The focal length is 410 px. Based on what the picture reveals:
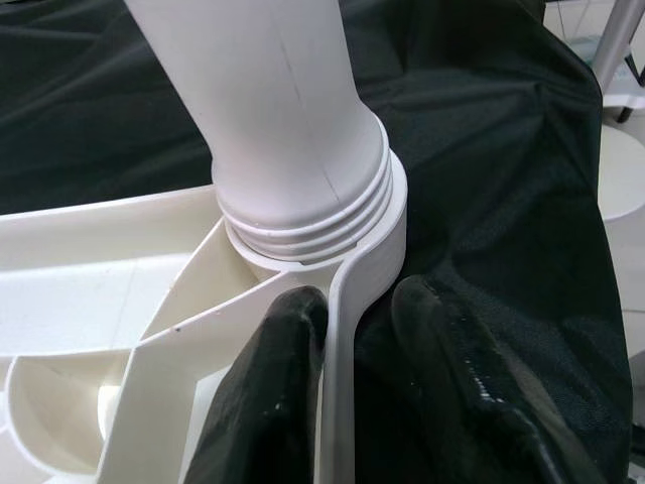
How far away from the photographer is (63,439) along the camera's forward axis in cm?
12.4

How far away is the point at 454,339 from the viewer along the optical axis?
69mm

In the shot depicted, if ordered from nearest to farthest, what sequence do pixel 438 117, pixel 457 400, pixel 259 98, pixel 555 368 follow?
1. pixel 457 400
2. pixel 259 98
3. pixel 555 368
4. pixel 438 117

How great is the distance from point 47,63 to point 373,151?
0.279m

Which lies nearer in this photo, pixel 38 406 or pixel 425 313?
pixel 425 313

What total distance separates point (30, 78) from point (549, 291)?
32.2 cm

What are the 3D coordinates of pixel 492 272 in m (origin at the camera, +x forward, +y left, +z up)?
(0.135, -0.055, -0.010)

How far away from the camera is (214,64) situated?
7.8 cm

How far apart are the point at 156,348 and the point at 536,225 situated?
129mm

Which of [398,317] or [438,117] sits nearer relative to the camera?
[398,317]

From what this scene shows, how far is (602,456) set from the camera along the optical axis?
103mm

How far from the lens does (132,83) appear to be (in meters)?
0.246

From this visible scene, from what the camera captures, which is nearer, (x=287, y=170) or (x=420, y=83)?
(x=287, y=170)

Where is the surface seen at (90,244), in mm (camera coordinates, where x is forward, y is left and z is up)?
(178, 102, -1)

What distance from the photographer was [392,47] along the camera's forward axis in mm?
210

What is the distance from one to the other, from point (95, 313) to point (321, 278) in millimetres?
111

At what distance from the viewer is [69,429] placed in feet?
0.422

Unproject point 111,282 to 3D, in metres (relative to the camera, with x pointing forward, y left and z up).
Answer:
(0.176, 0.092, -0.017)

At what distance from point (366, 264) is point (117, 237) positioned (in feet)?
0.384

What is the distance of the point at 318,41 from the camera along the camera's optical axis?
0.081m

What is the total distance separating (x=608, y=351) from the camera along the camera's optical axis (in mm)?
116

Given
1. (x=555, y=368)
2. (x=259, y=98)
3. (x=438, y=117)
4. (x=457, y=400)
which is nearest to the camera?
(x=457, y=400)

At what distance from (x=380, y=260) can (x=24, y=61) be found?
30.3cm
